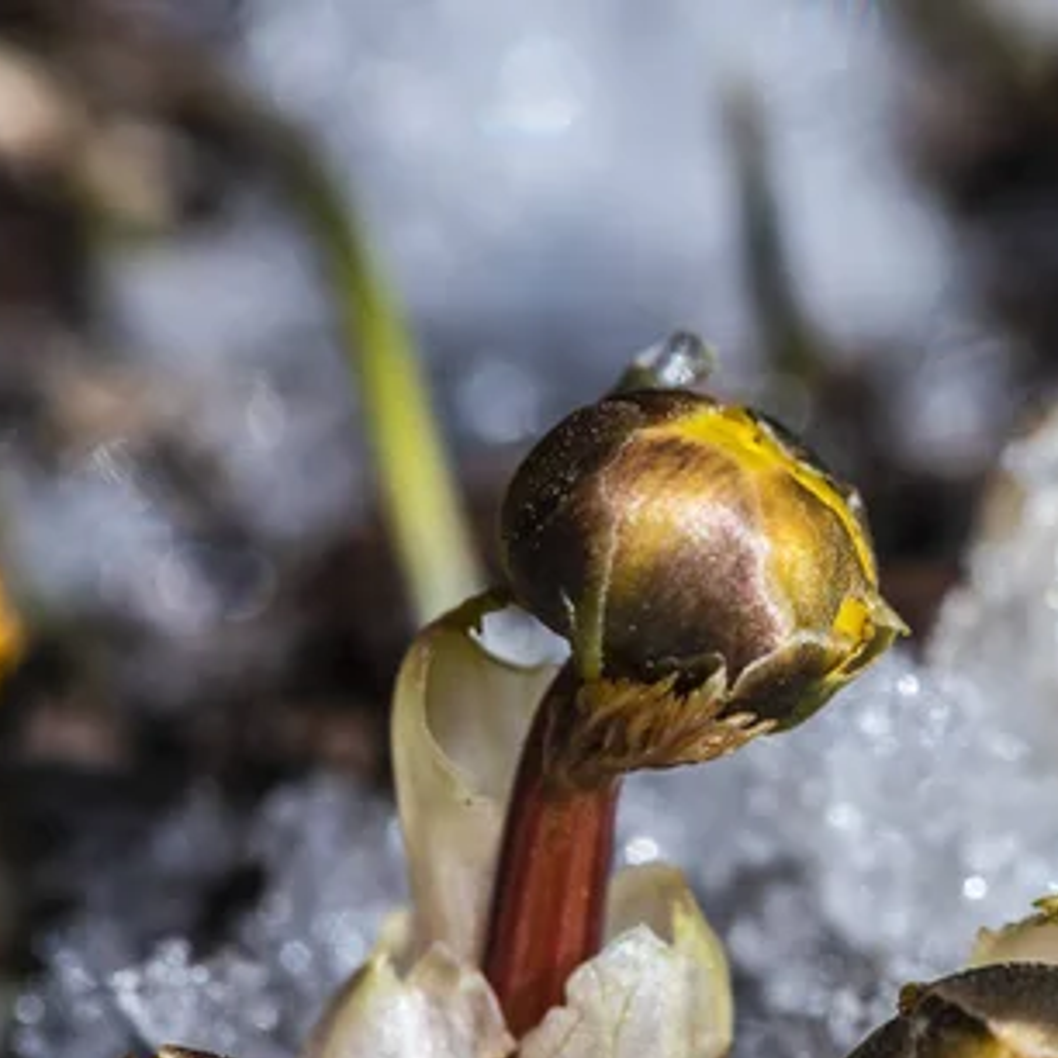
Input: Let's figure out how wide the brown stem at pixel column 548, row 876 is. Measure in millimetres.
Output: 3 mm
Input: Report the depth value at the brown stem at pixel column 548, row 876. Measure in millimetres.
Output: 117 mm
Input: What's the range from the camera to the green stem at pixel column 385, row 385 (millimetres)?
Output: 158 mm
